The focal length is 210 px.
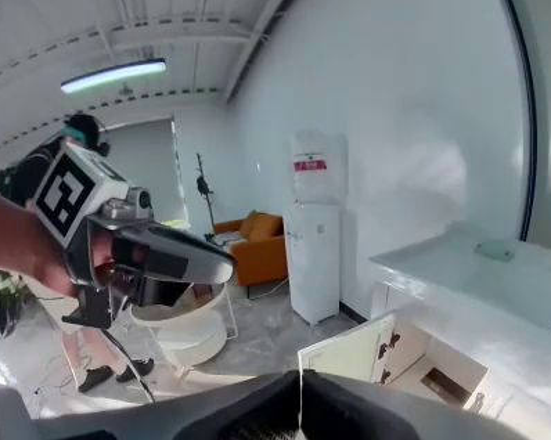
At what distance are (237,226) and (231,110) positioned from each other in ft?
7.489

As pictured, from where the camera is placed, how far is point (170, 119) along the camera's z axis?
3.811 metres

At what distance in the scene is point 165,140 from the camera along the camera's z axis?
12.528ft

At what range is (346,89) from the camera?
3.801 feet

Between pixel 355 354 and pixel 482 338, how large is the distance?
0.988 ft

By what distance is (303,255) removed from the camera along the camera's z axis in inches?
51.43

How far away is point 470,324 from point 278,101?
7.495ft

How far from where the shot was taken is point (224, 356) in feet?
3.732

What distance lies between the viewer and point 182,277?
0.579 ft

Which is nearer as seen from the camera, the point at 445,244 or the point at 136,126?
the point at 445,244

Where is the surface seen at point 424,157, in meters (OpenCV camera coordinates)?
(0.615, -0.296, 0.765)

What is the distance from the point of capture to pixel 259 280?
6.110ft

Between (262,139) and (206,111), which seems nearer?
(262,139)

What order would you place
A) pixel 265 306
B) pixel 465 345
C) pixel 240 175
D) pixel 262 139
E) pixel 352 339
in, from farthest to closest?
pixel 240 175, pixel 262 139, pixel 265 306, pixel 352 339, pixel 465 345

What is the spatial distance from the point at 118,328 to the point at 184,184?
9.287 ft

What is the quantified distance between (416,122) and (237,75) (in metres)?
3.103

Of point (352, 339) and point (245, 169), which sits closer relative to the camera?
point (352, 339)

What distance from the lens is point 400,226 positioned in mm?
917

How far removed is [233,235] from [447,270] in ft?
9.198

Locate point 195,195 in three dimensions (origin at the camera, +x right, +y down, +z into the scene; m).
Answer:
(-1.478, -0.475, 3.914)

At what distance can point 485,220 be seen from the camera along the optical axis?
53.9cm

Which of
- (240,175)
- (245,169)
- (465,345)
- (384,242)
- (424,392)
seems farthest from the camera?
(240,175)

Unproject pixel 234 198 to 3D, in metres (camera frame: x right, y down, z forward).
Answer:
(-0.768, -0.412, 4.019)
